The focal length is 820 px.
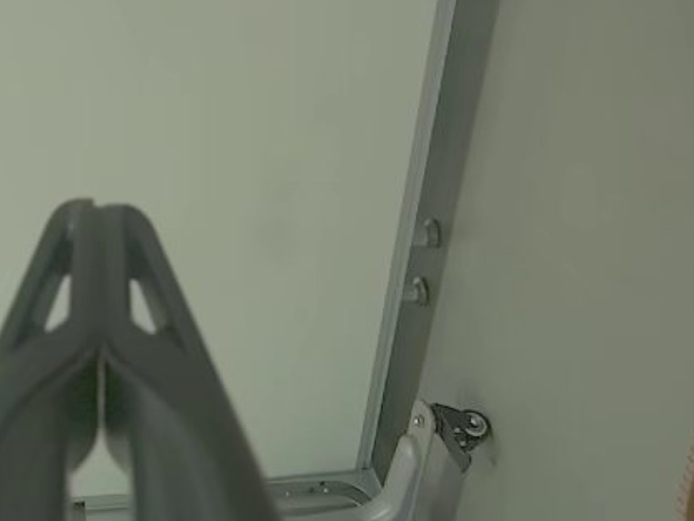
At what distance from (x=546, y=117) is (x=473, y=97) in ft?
0.436

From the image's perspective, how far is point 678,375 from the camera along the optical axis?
0.785 metres

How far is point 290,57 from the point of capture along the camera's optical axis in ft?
2.869

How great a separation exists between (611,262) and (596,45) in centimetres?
19.3

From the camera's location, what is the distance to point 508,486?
104.8 cm

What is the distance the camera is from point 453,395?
1145 millimetres

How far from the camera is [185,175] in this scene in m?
0.907

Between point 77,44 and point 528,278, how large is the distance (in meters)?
0.530

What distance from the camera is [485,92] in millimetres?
993

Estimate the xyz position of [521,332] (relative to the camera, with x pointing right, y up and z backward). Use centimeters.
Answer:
(17.4, -7.3, -98.8)

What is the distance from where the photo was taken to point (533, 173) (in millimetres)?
927

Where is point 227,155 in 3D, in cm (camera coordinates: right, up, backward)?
(-12.8, 11.4, -91.3)

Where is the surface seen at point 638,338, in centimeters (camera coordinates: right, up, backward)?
(23.7, -6.3, -82.5)

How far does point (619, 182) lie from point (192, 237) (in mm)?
426

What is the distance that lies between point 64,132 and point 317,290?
15.00 inches

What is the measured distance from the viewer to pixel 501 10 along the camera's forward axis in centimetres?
94.1

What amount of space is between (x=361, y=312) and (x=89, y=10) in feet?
1.720

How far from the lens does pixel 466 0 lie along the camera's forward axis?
0.958m
